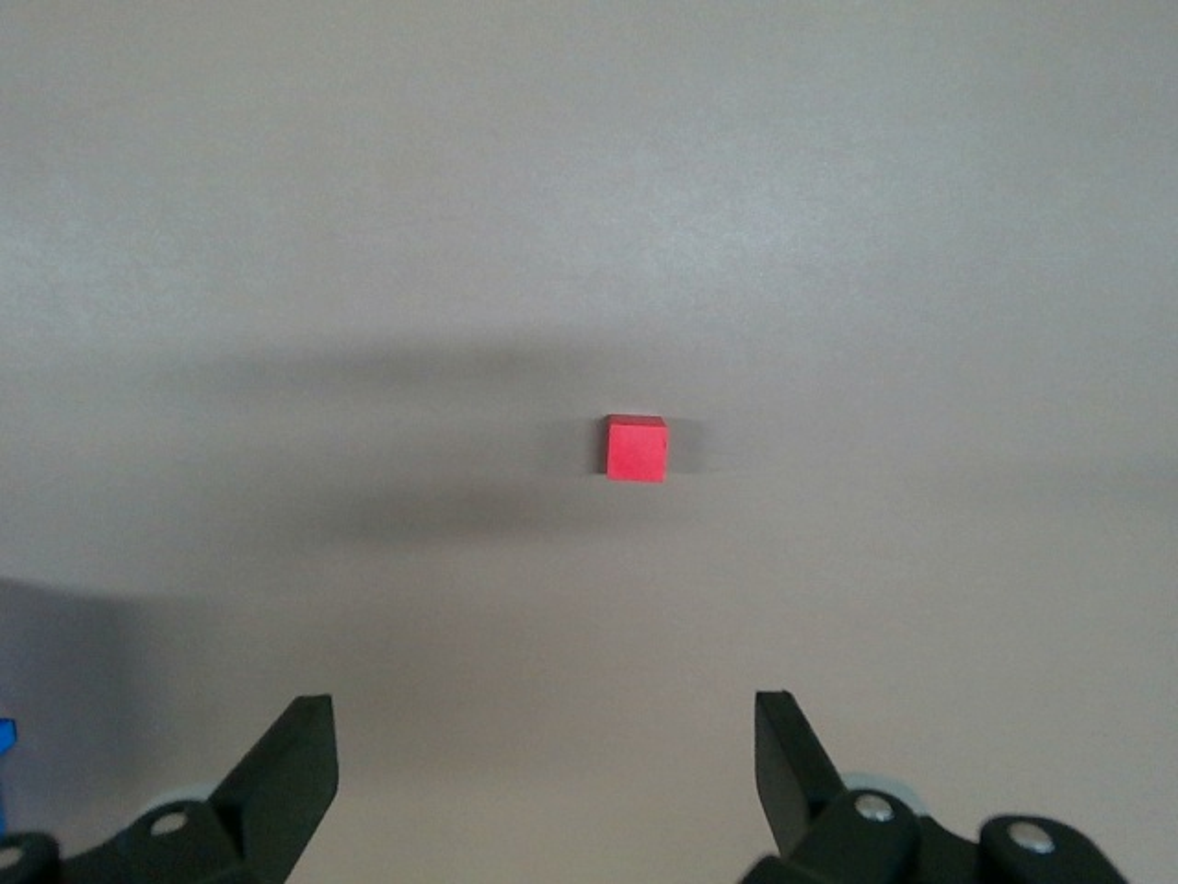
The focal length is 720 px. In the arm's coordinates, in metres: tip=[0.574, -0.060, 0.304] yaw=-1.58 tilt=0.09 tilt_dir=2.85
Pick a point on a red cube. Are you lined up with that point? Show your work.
Red cube: pixel (635, 437)
Going straight down, the gripper lands at: (583, 439)
Gap right in the image ≈ 0.033 m
Gap up in the image ≈ 0.007 m
Image right, in the arm's axes = (cos(yaw), sin(yaw)) = (cos(-1.58), sin(-1.58)) = (-0.009, -1.000)
Image up, in the arm's axes = (-sin(yaw), cos(yaw)) = (1.000, -0.009)
Move = gap right * image right + gap up * image up = 0.033 * (-0.009, -1.000) + 0.007 * (1.000, -0.009) = (0.007, -0.033) m
Goal = tip + move = (0.574, -0.060) + (0.007, -0.033) = (0.581, -0.093) m
Length of the move = sqrt(0.007^2 + (-0.033)^2) = 0.034 m
Lined up (within 0.02 m)? 0.034 >= 0.02, so no
